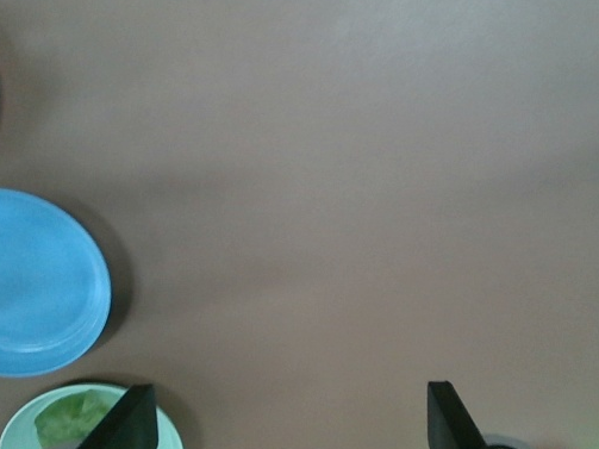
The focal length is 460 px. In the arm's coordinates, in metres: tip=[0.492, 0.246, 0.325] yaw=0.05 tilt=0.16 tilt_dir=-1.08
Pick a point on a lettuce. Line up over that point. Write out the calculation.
Lettuce: pixel (73, 421)
Going straight down, the gripper lands at: (286, 195)
Gap right in the image ~ -0.238 m
Gap up in the image ~ -0.235 m
Image right, in the arm's axes = (cos(yaw), sin(yaw)) = (cos(0.05), sin(0.05)) = (0.999, 0.050)
Image up, in the arm's axes = (-sin(yaw), cos(yaw)) = (-0.050, 0.999)
Move = gap right * image right + gap up * image up = -0.238 * (0.999, 0.050) + (-0.235) * (-0.050, 0.999) = (-0.226, -0.247) m
Goal = tip + move = (0.492, 0.246) + (-0.226, -0.247) = (0.266, -0.001) m
Distance to move = sqrt((-0.226)**2 + (-0.247)**2) = 0.335 m
Lined up before the move (within 0.02 m)? 0.335 >= 0.02, so no
